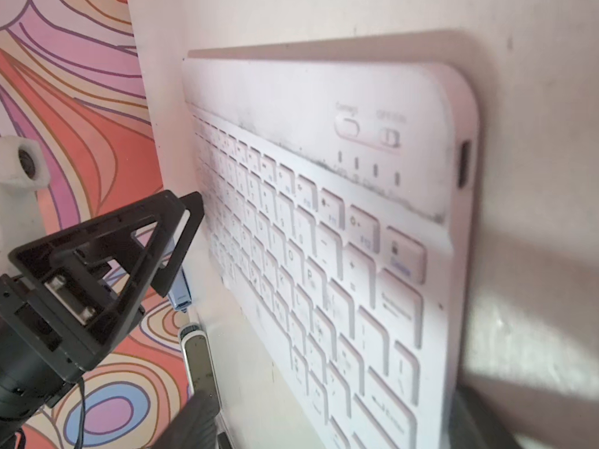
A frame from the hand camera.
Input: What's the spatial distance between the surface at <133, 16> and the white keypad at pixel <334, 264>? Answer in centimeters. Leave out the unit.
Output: 49.5
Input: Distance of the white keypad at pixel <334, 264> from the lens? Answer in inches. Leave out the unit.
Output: 5.0
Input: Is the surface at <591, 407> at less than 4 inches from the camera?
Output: yep
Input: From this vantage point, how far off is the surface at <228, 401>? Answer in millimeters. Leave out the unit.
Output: 435
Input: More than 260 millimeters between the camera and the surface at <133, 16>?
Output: yep
